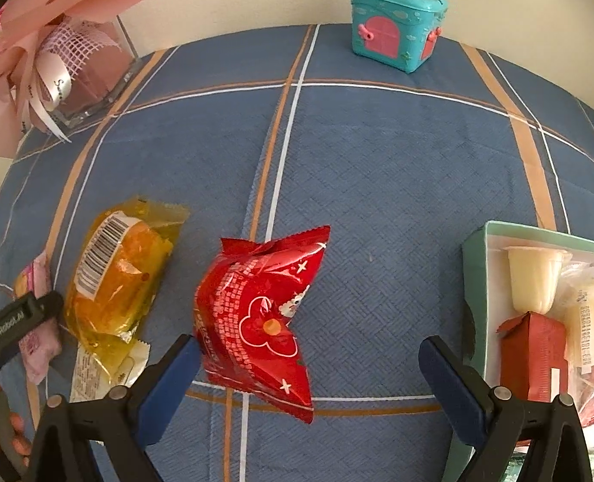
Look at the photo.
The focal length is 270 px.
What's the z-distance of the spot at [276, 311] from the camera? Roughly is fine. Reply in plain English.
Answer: The spot at [276, 311] lies at roughly 100mm from the camera.
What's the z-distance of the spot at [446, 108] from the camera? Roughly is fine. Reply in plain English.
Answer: The spot at [446, 108] lies at roughly 177mm from the camera.
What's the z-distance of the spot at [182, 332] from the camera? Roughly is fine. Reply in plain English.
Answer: The spot at [182, 332] lies at roughly 135mm from the camera.
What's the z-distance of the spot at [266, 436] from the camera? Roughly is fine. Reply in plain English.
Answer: The spot at [266, 436] lies at roughly 111mm from the camera.
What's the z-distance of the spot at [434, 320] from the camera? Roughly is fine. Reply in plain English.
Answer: The spot at [434, 320] lies at roughly 123mm from the camera.
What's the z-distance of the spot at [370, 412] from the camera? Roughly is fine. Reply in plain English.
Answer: The spot at [370, 412] lies at roughly 110mm from the camera.
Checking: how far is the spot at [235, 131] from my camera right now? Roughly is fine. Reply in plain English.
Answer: The distance from the camera to the spot at [235, 131] is 183mm.
